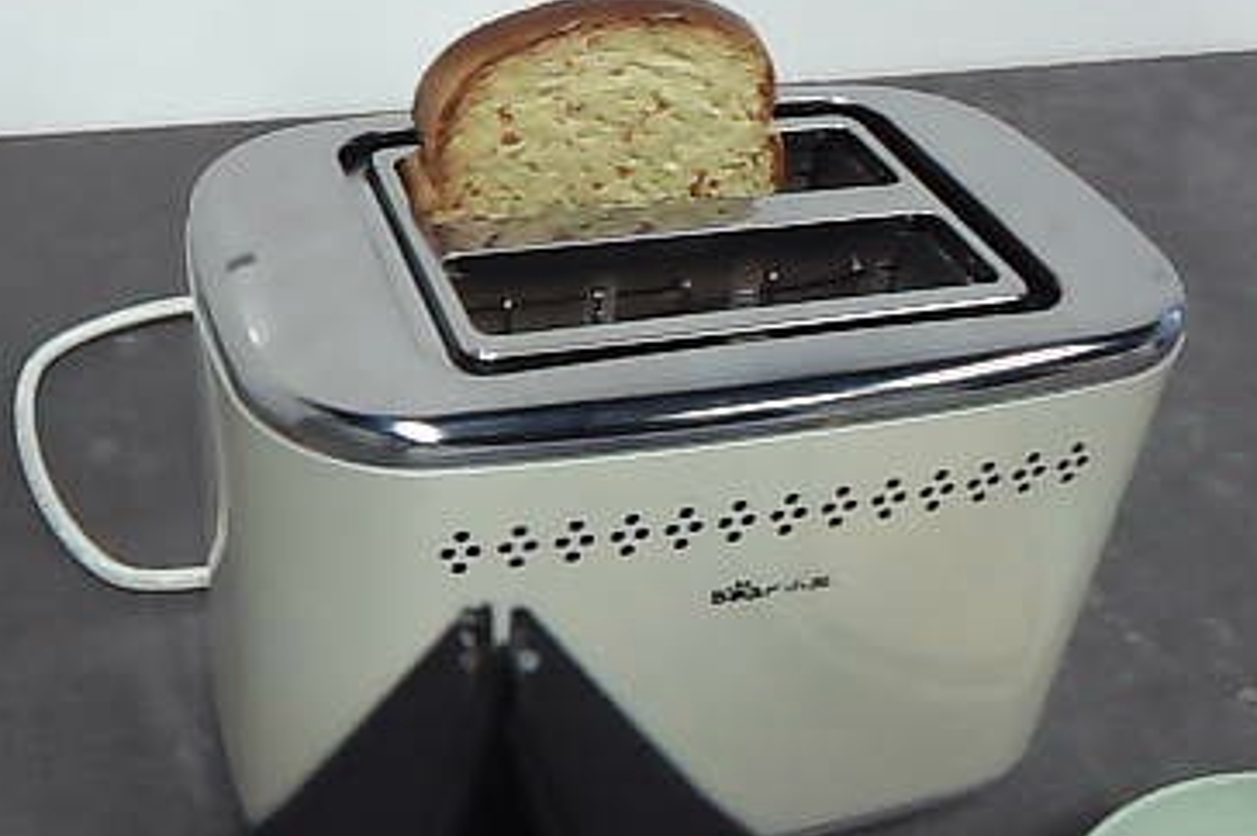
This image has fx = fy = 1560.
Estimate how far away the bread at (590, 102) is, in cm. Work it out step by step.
Physical span ≈ 9.9 cm
Opposite edges: (414, 120), (771, 84)
Span in pixels = √((771 - 414)² + (120 - 84)²) = 359 px
Depth = focal length × physical span / span in pixels = 1560 × 9.9 / 359 = 43.0 cm
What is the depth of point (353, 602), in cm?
36.6
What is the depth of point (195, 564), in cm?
56.6
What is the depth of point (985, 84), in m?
0.946
